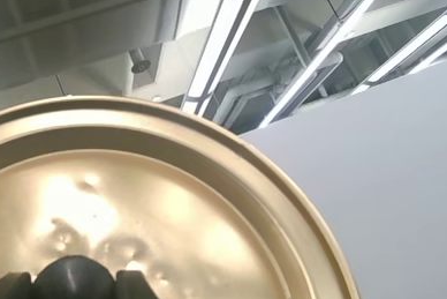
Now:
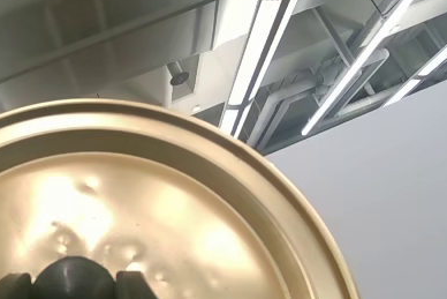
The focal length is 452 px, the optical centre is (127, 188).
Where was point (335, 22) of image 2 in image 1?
[295, 23]
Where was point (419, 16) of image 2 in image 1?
[372, 24]
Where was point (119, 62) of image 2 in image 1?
[80, 45]
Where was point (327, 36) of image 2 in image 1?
[287, 36]
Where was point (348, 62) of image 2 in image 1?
[305, 63]
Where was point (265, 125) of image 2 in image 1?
[223, 119]
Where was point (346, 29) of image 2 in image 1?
[304, 31]
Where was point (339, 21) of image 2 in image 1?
[298, 22]
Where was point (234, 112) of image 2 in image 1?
[193, 104]
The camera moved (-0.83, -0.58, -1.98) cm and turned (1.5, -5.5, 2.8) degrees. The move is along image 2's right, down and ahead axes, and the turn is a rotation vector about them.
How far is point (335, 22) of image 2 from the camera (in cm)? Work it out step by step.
Same point in image 1: (295, 23)
Lens distortion: small
Without the rotation = (295, 23) rotated by (-1.5, 5.5, -2.8) degrees = (336, 21)
Disparity in x = 336 − 335 = 1 px, too small to triangulate
Depth by eye ≈ 314.8 cm
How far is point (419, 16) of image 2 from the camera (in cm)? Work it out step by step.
Same point in image 1: (372, 24)
Lens distortion: too large to triangulate
Depth by eye ≈ 310.4 cm
